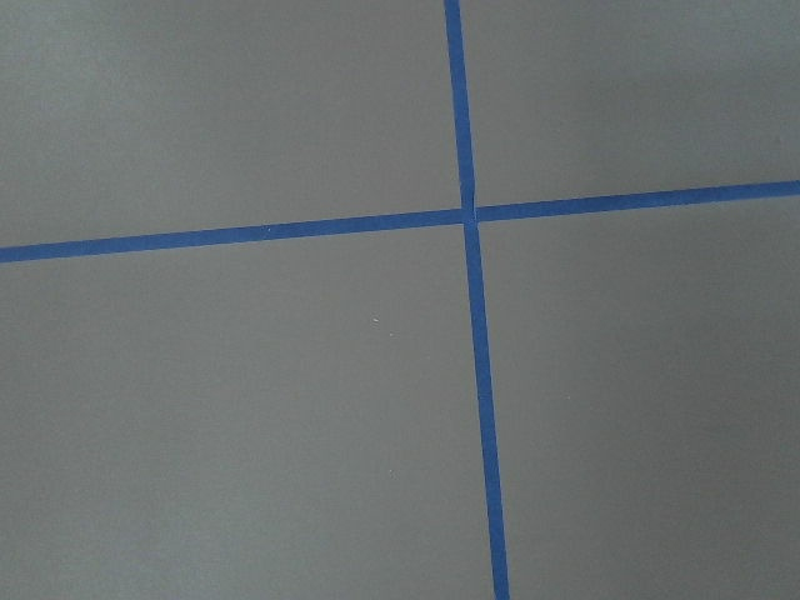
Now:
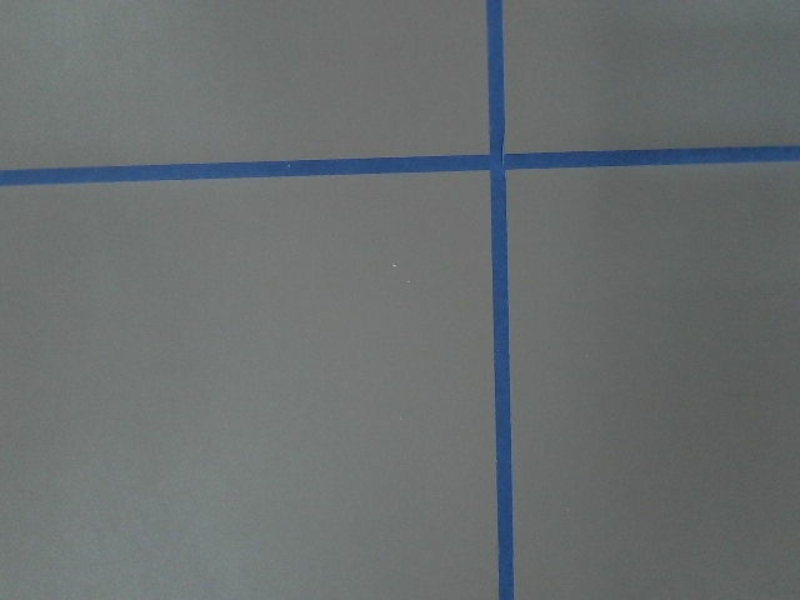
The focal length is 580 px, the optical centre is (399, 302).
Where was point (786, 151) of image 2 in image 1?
[750, 189]
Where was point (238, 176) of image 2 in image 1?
[220, 243]
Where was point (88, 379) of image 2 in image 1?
[83, 446]
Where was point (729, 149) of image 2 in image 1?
[694, 190]
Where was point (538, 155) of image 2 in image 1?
[508, 207]
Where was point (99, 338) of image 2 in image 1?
[92, 405]
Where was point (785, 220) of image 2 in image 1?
[754, 256]
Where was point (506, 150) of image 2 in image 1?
[477, 204]
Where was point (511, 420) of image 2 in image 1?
[500, 466]
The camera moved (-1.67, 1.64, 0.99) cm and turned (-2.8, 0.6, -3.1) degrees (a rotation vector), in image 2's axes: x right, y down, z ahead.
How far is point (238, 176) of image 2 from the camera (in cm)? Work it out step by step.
Same point in image 1: (220, 243)
Lens distortion: small
Corrected for the turn = (220, 243) rotated by (2.8, -0.6, 3.1) degrees = (216, 204)
Shift in y = 204 - 176 = 28 px
Pixels from centre = 204 - 302 = -98 px
Depth = (focal length * move down - pixels from centre * move ahead) / shift = (580 * 1.64 - (-98) * 0.99) / 28 = (951.2 - (-97.02)) / 28 = 1048.22 / 28 = 37.4 cm
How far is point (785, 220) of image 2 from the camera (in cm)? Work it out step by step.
Same point in image 1: (754, 256)
Lens distortion: small
Corrected for the turn = (754, 256) rotated by (2.8, -0.6, 3.1) degrees = (750, 247)
Shift in x = 750 - 785 = -35 px
Pixels from centre = 750 - 399 = 351 px
Depth = (focal length * move right - pixels from centre * move ahead) / shift = (580 * (-1.67) - 351 * 0.99) / (-35) = (-968.6 - 347.49) / (-35) = -1316.09 / (-35) = 37.6 cm
